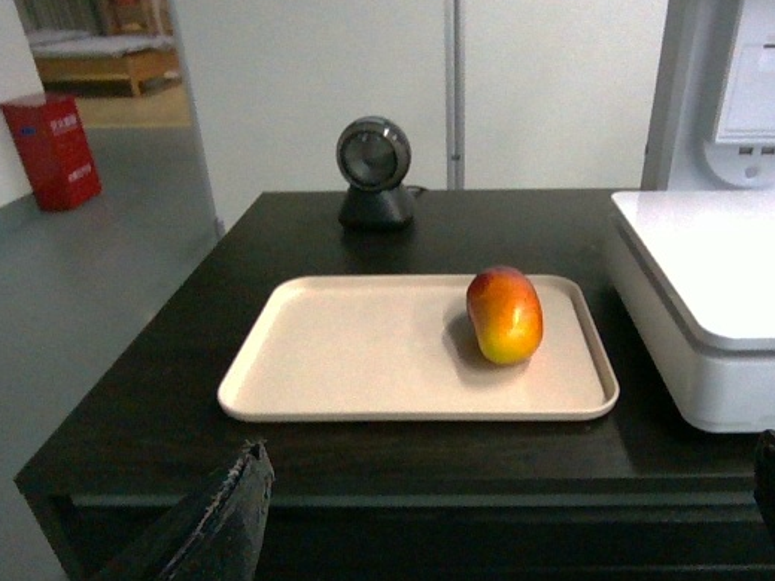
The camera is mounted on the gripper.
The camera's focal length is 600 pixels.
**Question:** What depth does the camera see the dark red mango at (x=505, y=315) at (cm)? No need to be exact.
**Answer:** 47cm

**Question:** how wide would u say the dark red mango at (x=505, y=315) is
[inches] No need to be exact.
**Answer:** 2in

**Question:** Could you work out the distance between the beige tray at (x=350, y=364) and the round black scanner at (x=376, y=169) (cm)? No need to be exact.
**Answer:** 32cm

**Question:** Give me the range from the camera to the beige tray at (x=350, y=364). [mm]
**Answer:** 497mm

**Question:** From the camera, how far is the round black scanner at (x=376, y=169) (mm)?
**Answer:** 732mm

